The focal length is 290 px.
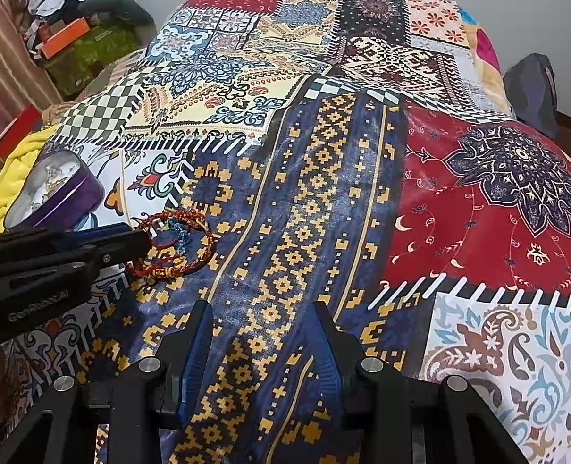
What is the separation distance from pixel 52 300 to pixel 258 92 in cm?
22.2

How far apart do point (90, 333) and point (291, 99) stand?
0.761ft

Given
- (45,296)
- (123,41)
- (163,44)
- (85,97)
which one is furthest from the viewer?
(123,41)

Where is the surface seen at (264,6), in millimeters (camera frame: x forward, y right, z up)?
(513, -32, 508)

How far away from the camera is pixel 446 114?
0.676ft

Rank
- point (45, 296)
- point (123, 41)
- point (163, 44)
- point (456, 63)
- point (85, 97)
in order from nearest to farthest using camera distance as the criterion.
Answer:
point (45, 296)
point (456, 63)
point (163, 44)
point (85, 97)
point (123, 41)

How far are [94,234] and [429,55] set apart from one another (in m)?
0.56

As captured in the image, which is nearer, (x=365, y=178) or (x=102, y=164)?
(x=365, y=178)

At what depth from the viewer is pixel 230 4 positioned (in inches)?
20.03

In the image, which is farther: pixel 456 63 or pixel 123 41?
pixel 123 41

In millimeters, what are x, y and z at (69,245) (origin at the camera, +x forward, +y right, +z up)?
(148, -136, -8)

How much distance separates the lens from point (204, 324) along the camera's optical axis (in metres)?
0.10

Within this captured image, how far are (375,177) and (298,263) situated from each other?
0.242 feet

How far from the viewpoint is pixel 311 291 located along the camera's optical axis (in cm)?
15.6

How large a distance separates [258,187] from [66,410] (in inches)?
6.61

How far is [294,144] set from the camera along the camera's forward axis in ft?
0.64

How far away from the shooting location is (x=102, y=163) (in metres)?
0.24

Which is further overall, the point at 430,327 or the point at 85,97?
the point at 85,97

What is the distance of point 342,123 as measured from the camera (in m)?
0.19

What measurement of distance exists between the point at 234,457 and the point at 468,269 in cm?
13.6

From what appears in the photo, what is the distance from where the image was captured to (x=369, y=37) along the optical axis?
0.44 meters

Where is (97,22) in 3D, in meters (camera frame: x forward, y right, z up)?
(1.004, -0.959, 1.141)

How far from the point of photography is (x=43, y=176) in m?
0.21
